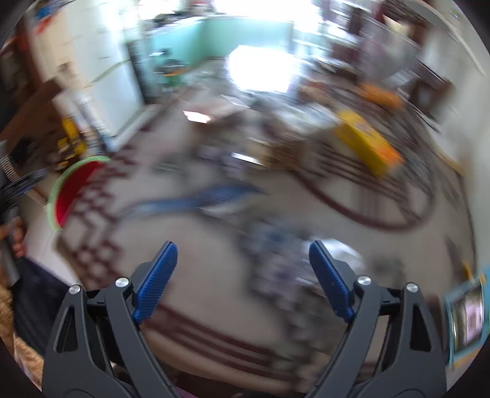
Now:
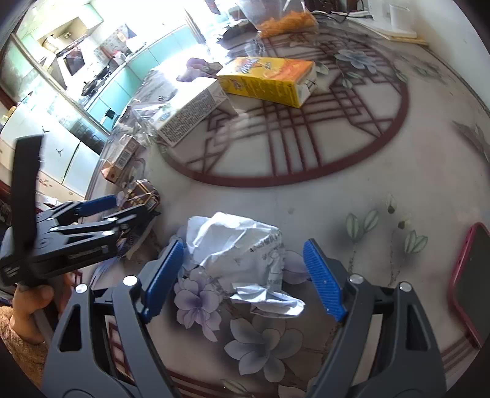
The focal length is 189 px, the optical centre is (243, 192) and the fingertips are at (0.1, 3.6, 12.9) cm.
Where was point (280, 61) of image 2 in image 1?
[379, 136]
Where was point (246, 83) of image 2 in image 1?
[357, 140]
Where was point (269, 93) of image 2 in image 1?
[366, 157]
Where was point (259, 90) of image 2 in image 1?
[361, 150]
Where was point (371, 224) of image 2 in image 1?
[391, 266]
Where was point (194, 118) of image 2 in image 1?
[313, 136]
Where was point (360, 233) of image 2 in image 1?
[385, 268]
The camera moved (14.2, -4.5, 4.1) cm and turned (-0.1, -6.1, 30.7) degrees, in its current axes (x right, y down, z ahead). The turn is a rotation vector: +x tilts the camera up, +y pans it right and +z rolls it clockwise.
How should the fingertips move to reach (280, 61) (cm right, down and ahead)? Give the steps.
Match in image 1: (379, 136)
Lens distortion: too large to triangulate
Depth ≈ 19.6 cm
Right of the camera ≈ 4.7 cm
Down from the camera ≈ -16.7 cm
Offset = (right, down, depth) - fingertips = (4.7, -16.7, 19.6) - (0.1, 3.6, 12.9) = (4.6, -20.3, 6.7) cm
Would the fingertips close on that exact spot? no
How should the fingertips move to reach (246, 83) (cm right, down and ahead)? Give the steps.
Match in image 1: (357, 140)
Lens distortion: too large to triangulate
Depth ≈ 21.4 cm
Right of the camera ≈ 0.4 cm
Down from the camera ≈ -13.9 cm
Offset = (right, down, depth) - fingertips = (0.4, -13.9, 21.4) - (0.1, 3.6, 12.9) = (0.3, -17.5, 8.5) cm
Would the fingertips close on that exact spot? no
